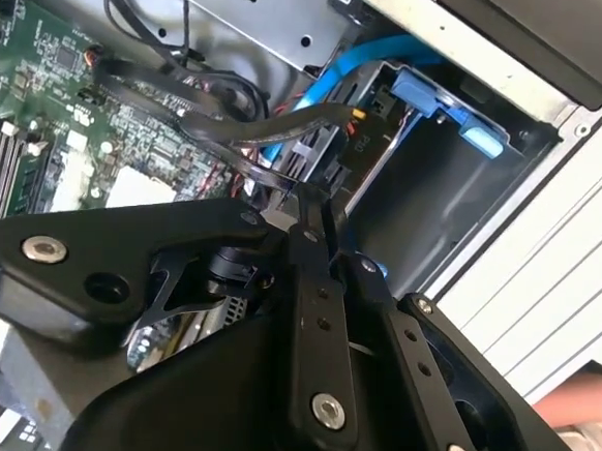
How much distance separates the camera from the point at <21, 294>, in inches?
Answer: It's 2.5 in away.
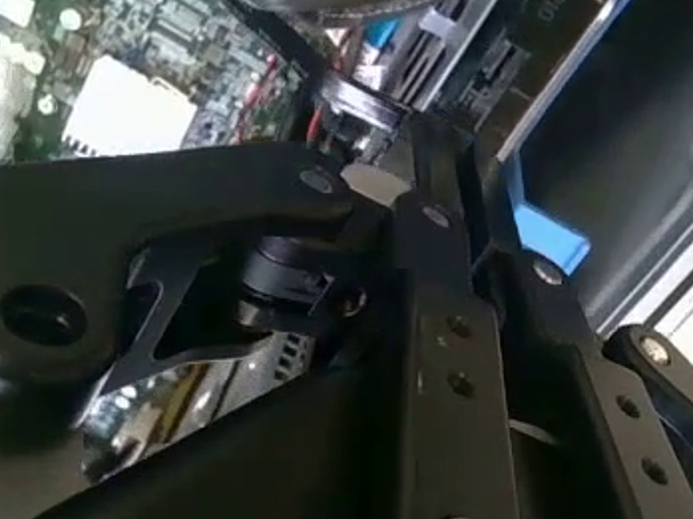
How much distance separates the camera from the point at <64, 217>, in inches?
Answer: It's 3.3 in away.
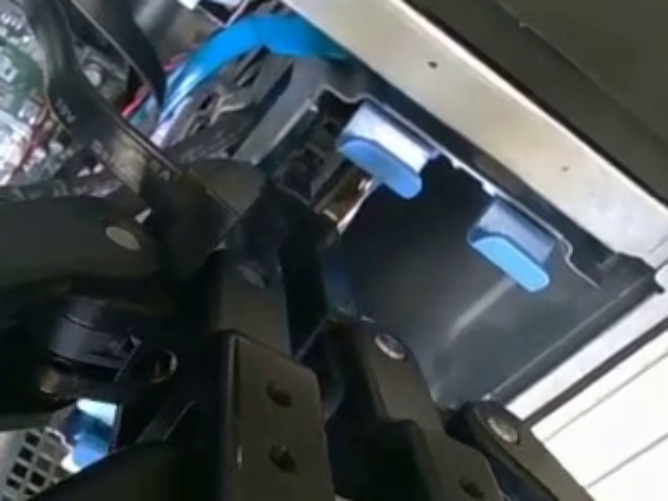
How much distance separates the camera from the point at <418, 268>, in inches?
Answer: It's 9.2 in away.
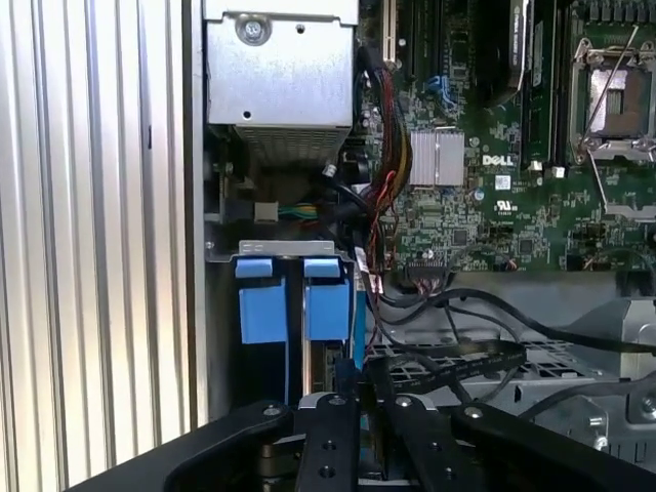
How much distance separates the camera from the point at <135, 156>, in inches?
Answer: It's 12.7 in away.
